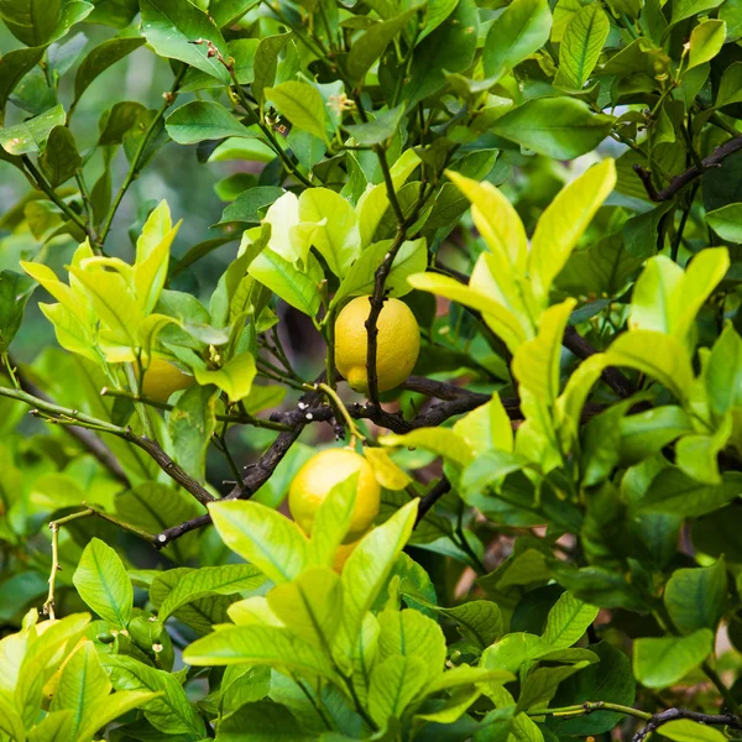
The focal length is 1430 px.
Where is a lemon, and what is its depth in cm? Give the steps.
Pixel: (325, 481)
Opposite edges: (289, 487), (380, 491)
Size in pixels = sqrt((380 - 289)**2 + (491 - 487)**2) = 91 px
True size ~ 6.2 cm
Depth = focal length * true size / size in pixels = 1430 * 6.2 / 91 = 97.4 cm
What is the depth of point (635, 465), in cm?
86.5
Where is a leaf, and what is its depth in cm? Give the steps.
Pixel: (260, 651)
Opposite edges: (187, 647), (328, 659)
Size in pixels = sqrt((328 - 187)**2 + (659 - 647)**2) = 142 px
True size ~ 8.5 cm
Depth = focal length * true size / size in pixels = 1430 * 8.5 / 142 = 85.6 cm
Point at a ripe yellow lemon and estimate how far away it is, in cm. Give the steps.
Pixel: (386, 344)
Opposite edges: (356, 391), (396, 299)
Size in pixels = sqrt((396 - 356)**2 + (391 - 299)**2) = 100 px
True size ~ 7.6 cm
Depth = focal length * true size / size in pixels = 1430 * 7.6 / 100 = 108.7 cm
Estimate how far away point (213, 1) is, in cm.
124.2
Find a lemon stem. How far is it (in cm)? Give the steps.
Pixel: (344, 413)
Opposite edges: (320, 382), (361, 440)
Size in pixels = sqrt((361 - 320)**2 + (440 - 382)**2) = 71 px
True size ~ 5.0 cm
Depth = focal length * true size / size in pixels = 1430 * 5.0 / 71 = 100.7 cm
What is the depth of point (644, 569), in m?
0.896
